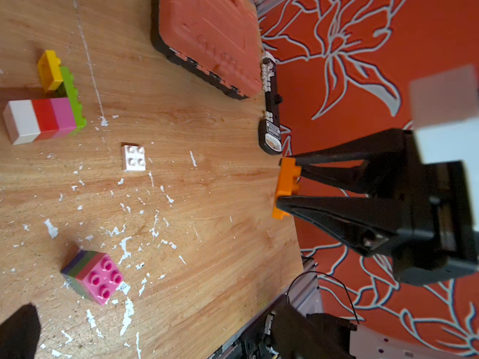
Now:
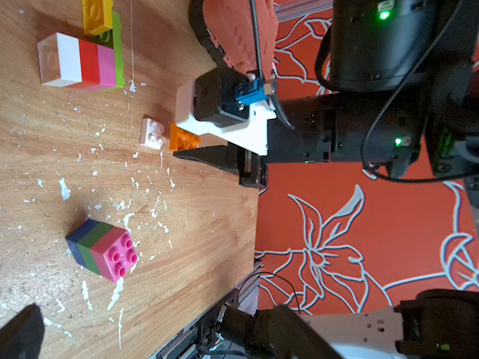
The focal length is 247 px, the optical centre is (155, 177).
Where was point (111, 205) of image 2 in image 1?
[104, 233]
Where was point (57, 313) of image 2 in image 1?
[65, 343]
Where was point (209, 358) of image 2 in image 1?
out of view
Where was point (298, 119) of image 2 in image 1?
moved
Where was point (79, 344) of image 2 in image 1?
out of view
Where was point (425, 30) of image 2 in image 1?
moved
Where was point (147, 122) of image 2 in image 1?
[125, 148]
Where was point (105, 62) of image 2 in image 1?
[61, 110]
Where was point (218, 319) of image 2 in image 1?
[266, 332]
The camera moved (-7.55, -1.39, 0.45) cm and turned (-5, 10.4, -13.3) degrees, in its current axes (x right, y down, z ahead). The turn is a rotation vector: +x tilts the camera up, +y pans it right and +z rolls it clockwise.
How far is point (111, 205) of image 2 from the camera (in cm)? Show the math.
Same point in image 1: (104, 233)
Lens distortion: small
With the camera's turn undone = (104, 233) rotated by (5, -10.4, 13.3) degrees = (46, 194)
Shift in x = 46 - 111 = -65 px
Pixels from centre = 46 - 155 = -109 px
Depth = (focal length * move right - pixels from centre * move ahead) / shift = (247 * (-7.55) - (-109) * 0.45) / (-65) = (-1864.85 - (-49.05)) / (-65) = -1815.8 / (-65) = 27.9 cm
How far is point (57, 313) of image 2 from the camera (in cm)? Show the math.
Same point in image 1: (65, 343)
Lens distortion: small, but non-square pixels can throw off triangulation
Estimated depth: about 23.7 cm
